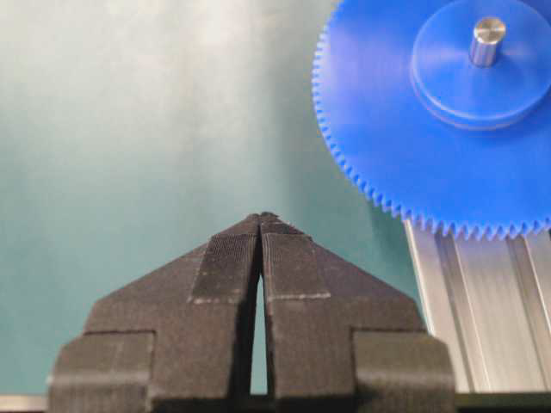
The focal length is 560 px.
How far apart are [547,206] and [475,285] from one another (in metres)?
0.048

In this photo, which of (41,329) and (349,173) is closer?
(349,173)

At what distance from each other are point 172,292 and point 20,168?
0.949 feet

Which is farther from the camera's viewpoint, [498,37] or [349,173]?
[349,173]

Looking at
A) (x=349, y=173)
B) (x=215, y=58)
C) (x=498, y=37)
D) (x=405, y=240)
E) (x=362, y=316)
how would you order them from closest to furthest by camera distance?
(x=362, y=316) < (x=498, y=37) < (x=349, y=173) < (x=405, y=240) < (x=215, y=58)

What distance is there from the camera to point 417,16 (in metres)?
0.256

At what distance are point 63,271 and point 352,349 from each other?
272 mm

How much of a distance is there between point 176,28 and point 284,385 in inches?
12.26

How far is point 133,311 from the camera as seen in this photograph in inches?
3.44

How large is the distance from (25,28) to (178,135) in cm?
14.5

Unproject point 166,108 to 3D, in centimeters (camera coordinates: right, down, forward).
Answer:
(-6.3, -6.3, 33.3)

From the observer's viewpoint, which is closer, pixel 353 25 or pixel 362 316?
pixel 362 316

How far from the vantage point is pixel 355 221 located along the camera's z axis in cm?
28.9

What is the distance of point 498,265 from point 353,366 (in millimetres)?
194

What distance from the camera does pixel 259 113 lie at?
1.045 ft

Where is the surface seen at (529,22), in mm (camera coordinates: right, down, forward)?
(109, -81, 235)

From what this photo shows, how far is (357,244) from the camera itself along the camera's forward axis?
286mm

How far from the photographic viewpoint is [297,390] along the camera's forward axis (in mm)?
75

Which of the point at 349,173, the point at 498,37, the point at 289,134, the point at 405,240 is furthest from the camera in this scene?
the point at 289,134

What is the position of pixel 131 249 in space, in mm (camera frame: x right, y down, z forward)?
(-79, 20, 313)

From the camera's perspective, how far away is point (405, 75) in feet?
0.822

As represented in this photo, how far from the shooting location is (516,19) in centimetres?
23.7

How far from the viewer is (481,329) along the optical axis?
9.62 inches
